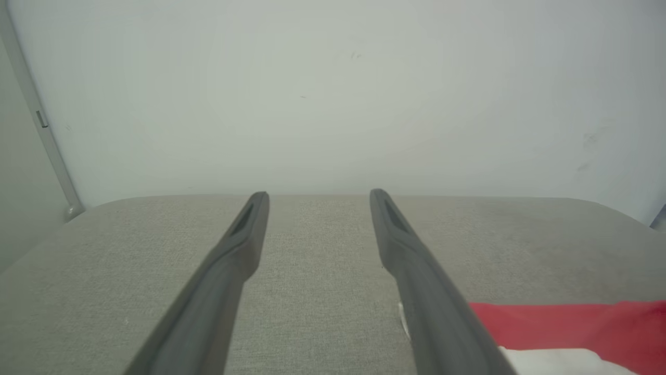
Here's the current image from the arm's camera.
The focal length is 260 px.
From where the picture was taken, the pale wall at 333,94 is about 22.8in away.
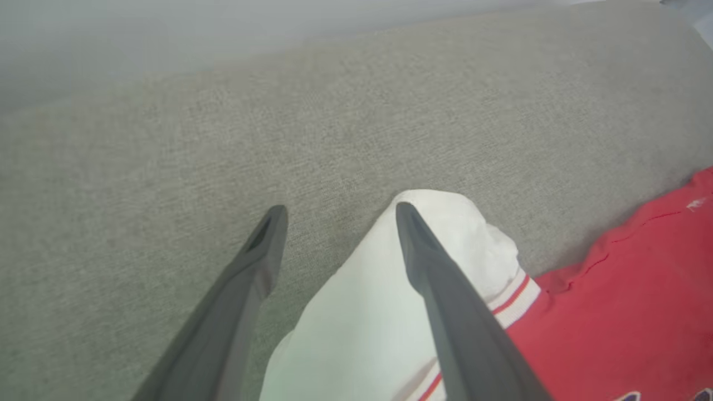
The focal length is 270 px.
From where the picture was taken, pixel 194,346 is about 2.3in away.
